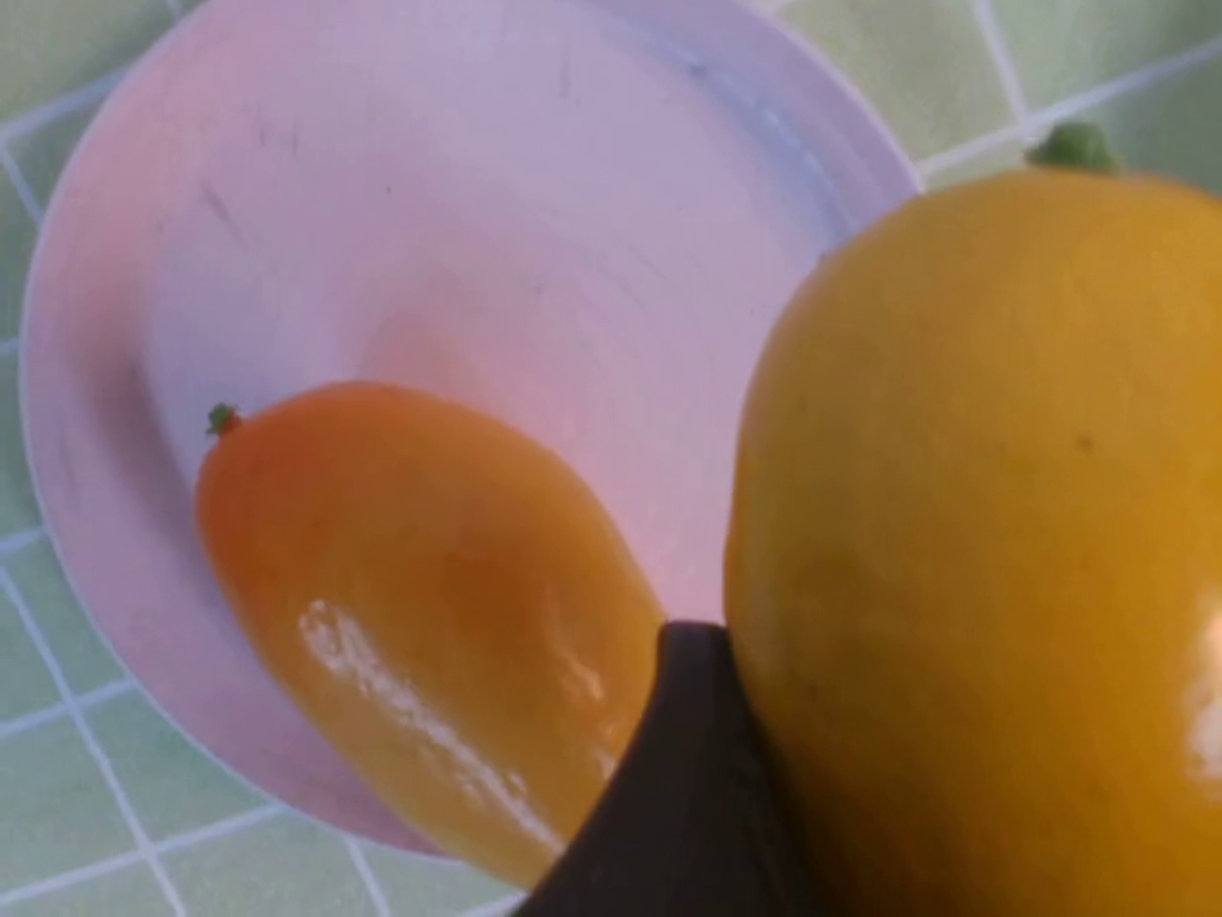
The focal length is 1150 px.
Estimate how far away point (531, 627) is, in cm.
19.8
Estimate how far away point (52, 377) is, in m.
0.240
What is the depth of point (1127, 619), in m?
0.073
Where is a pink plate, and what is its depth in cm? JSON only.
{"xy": [545, 211], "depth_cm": 23.4}
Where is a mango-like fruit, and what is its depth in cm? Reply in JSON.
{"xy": [440, 591], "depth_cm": 19.8}
